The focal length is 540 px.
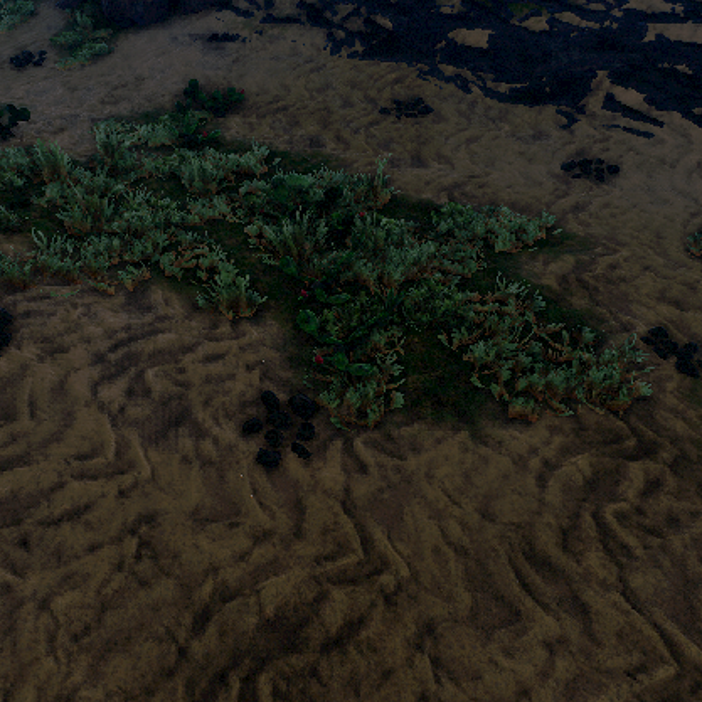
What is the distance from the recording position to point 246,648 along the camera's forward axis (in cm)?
220

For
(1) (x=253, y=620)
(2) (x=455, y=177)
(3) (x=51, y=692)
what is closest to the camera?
(3) (x=51, y=692)

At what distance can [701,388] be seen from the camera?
401cm

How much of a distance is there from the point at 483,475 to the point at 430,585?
2.62ft

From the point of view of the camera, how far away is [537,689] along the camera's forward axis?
2.23 meters

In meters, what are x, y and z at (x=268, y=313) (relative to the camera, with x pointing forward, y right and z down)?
(4.18, -0.66, -0.28)

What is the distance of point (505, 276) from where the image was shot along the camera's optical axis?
5048 millimetres

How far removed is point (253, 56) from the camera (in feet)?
30.3

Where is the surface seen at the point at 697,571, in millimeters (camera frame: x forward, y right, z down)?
(2794, 1711, 1101)

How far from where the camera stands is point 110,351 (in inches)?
137

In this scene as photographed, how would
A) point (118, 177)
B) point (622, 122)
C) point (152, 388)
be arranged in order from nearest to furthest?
point (152, 388) → point (118, 177) → point (622, 122)

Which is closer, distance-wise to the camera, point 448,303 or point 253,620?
point 253,620

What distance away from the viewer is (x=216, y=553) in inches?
97.7

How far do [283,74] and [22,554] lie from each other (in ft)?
27.9

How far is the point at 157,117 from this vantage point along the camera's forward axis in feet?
25.2

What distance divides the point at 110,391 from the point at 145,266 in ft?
5.56

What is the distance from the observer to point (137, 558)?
7.83 feet

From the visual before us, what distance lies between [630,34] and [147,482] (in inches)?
372

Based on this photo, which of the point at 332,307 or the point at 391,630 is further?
the point at 332,307

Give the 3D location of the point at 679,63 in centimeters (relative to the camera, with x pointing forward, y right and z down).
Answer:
(810, 462, -408)

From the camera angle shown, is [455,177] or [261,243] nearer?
[261,243]

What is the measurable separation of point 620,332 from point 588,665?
2842mm

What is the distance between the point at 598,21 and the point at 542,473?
8483 mm
